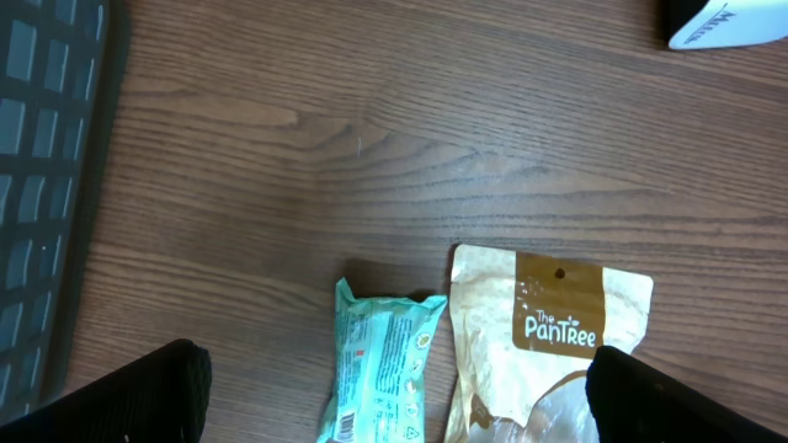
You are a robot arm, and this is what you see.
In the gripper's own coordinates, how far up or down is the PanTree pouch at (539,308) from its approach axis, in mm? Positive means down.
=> +102
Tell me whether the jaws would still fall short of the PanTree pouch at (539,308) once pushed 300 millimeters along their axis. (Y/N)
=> N
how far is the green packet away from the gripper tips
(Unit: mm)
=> 176
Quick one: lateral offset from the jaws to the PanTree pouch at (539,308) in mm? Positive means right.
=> +100
